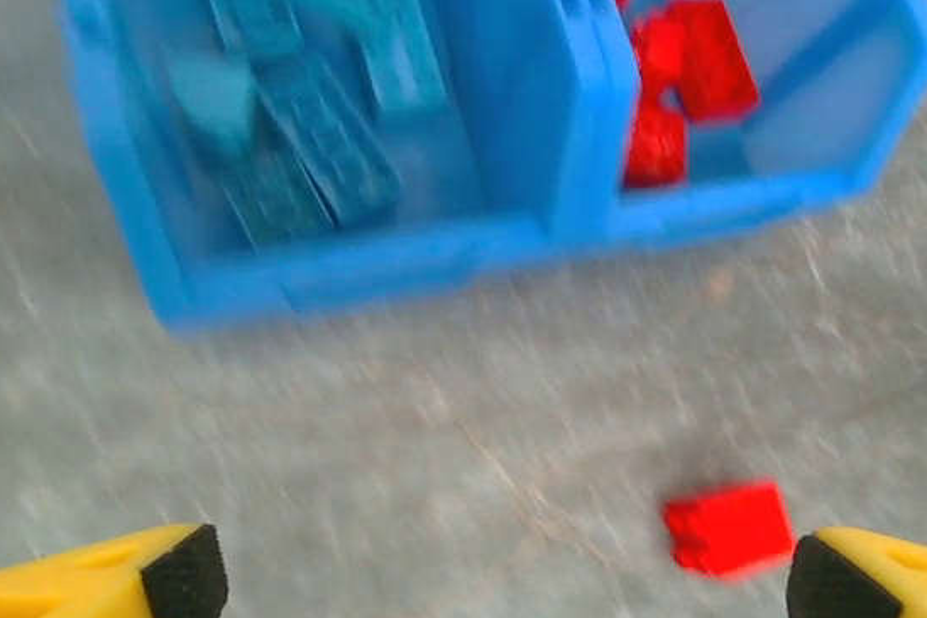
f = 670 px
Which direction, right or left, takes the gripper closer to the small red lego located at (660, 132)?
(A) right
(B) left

A

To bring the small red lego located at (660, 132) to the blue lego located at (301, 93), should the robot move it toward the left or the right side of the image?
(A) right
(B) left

B

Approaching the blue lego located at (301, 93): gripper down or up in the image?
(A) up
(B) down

A

